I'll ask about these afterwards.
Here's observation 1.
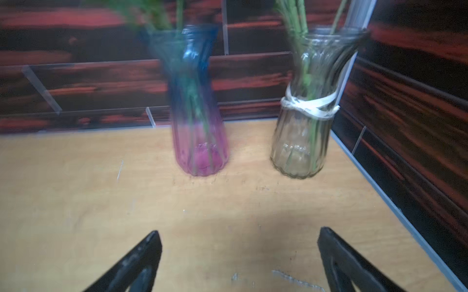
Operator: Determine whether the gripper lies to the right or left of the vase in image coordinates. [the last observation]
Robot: left
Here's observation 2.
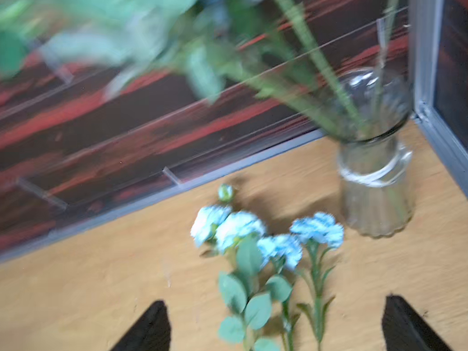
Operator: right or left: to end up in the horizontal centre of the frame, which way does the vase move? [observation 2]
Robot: left
